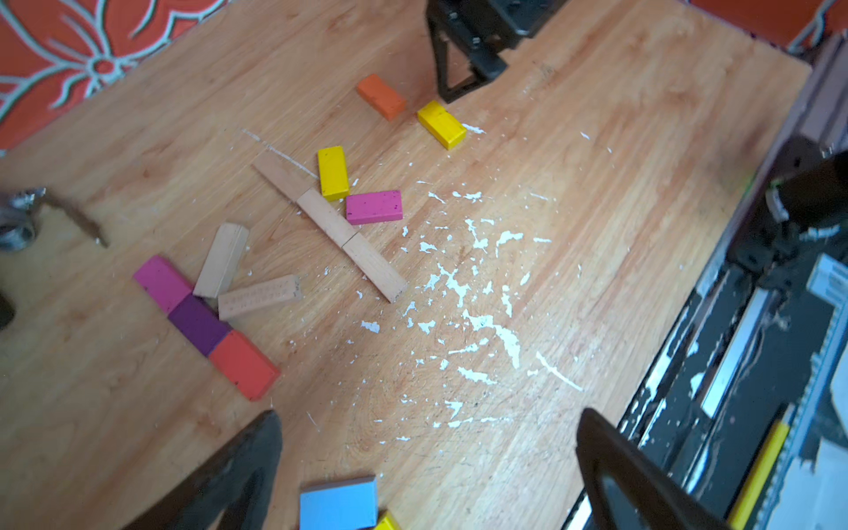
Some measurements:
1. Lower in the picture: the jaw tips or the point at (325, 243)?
The jaw tips
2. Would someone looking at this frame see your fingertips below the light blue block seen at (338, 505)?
No
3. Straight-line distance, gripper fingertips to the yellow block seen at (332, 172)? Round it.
Around 30 centimeters
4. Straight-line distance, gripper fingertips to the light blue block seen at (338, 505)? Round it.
Around 21 centimeters
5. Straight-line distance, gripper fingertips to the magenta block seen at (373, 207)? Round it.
Around 26 centimeters
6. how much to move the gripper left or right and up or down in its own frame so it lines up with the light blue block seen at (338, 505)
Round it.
Left: 7 centimeters, down: 19 centimeters
